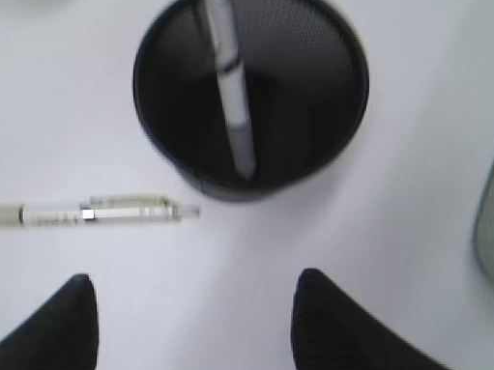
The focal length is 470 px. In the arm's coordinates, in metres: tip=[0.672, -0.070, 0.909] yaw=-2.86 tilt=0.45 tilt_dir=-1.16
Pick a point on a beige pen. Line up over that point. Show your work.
Beige pen: at (64, 214)
Spot straight below the gripper: (207, 261)
Offset right in the image: about -0.078 m
Offset up in the image: about 0.027 m
Image right, in the arm's axes = (cos(yaw), sin(yaw)) = (cos(-2.86), sin(-2.86)) = (-0.961, -0.278)
Image up, in the arm's axes = (-sin(yaw), cos(yaw)) = (0.278, -0.961)
Move = offset right * image right + offset up * image up = -0.078 * (-0.961, -0.278) + 0.027 * (0.278, -0.961) = (0.082, -0.004) m
Target = tip + move = (0.672, -0.070) + (0.082, -0.004) = (0.754, -0.074) m
Length of the move = sqrt(0.082^2 + (-0.004)^2) = 0.082 m
Already lined up (within 0.02 m)? 0.082 >= 0.02, so no
